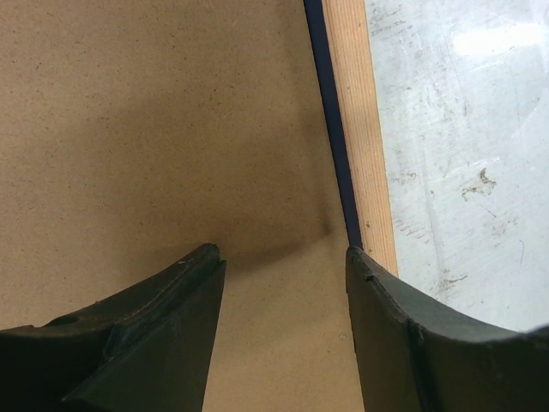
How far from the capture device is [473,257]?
0.203 meters

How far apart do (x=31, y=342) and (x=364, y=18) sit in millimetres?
141

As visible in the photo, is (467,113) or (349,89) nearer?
(349,89)

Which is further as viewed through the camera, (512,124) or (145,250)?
(512,124)

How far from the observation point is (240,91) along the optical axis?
13.4 centimetres

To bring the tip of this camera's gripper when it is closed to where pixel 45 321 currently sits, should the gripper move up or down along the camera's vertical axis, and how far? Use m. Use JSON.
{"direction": "down", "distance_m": 0.026}

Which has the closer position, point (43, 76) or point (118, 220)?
point (43, 76)

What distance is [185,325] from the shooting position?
0.102 m

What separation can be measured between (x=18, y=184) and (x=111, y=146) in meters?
0.032

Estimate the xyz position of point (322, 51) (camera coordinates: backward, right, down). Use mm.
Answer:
(-136, 18, -57)

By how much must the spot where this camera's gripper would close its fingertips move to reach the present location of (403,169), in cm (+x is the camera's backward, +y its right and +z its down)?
(-2.0, 5.7, -3.6)

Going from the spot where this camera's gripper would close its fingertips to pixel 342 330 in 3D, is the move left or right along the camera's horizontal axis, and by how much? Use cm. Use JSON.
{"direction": "right", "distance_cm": 3.3}

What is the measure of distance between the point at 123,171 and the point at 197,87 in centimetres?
3.9

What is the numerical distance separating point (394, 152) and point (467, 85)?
1.77 inches

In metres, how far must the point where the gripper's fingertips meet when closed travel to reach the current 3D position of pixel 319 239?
0.025

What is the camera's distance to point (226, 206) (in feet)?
0.488

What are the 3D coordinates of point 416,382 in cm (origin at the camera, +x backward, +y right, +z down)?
(-5.9, 2.3, 2.9)

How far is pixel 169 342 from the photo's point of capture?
9.0cm

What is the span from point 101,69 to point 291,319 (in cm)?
13.1

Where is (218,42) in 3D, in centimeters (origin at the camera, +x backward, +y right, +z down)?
(-12.6, -1.9, -5.5)

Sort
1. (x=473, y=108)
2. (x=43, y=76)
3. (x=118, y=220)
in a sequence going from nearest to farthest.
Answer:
1. (x=43, y=76)
2. (x=118, y=220)
3. (x=473, y=108)

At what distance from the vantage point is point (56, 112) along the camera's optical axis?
4.79 inches

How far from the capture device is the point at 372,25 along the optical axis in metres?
0.141

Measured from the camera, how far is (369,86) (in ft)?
0.477

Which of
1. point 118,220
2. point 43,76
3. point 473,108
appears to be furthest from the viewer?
point 473,108

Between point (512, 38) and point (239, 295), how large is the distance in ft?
0.550

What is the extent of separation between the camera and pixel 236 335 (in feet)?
0.570
